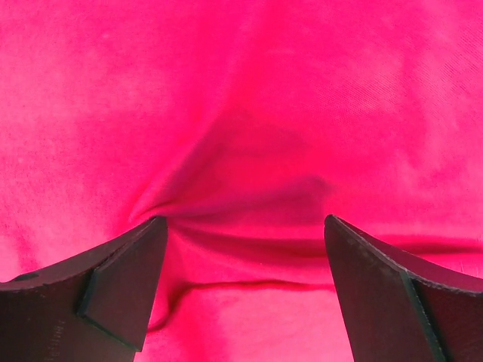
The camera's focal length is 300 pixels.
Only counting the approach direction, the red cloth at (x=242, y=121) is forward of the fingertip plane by 1 inch.
